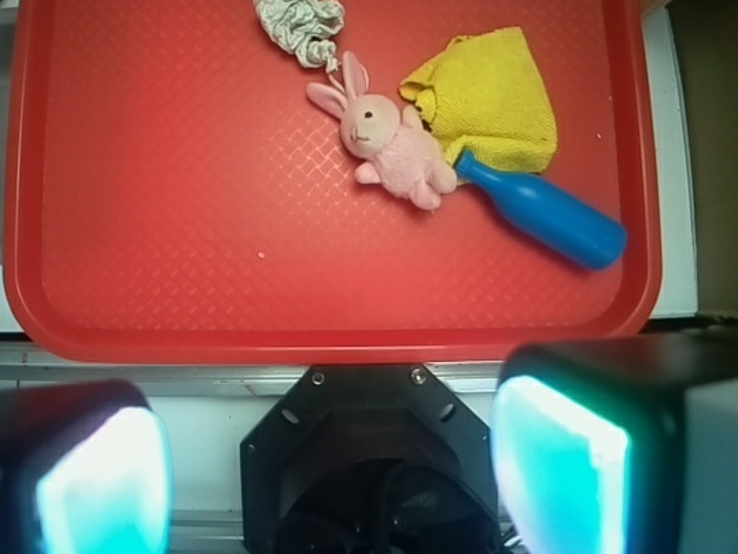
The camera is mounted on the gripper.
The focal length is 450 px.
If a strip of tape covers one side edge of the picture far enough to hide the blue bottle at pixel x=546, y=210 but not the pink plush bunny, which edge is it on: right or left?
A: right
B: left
A
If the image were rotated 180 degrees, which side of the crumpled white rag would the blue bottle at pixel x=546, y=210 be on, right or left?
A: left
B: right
A
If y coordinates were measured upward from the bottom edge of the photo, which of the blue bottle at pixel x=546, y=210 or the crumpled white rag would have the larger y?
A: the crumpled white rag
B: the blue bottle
A
